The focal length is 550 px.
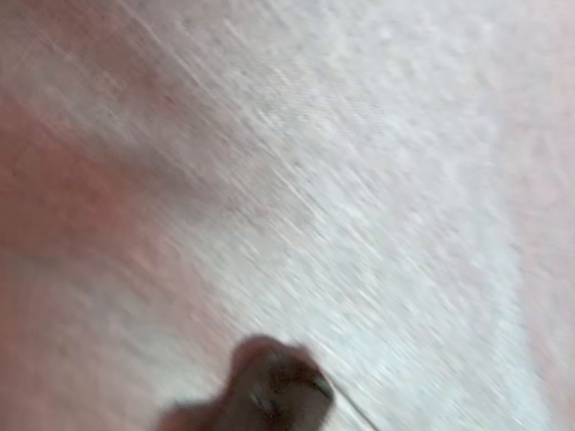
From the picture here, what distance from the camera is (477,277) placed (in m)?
0.201

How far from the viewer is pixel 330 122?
145mm

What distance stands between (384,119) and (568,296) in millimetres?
152

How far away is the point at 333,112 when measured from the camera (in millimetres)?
145

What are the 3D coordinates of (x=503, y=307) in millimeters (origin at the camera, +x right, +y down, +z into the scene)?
(78, 31, 214)

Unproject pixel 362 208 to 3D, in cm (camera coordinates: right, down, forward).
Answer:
(2.0, -0.2, 15.5)

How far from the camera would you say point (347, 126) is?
14.9 centimetres

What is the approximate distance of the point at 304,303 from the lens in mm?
146

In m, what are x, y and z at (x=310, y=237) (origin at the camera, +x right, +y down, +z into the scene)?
(0.005, 0.005, 0.144)

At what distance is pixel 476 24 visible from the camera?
0.189 m

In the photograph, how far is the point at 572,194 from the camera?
0.260 meters

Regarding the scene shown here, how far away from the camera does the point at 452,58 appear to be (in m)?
0.181

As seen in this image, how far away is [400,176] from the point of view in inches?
6.53

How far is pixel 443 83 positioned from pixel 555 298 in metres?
0.121
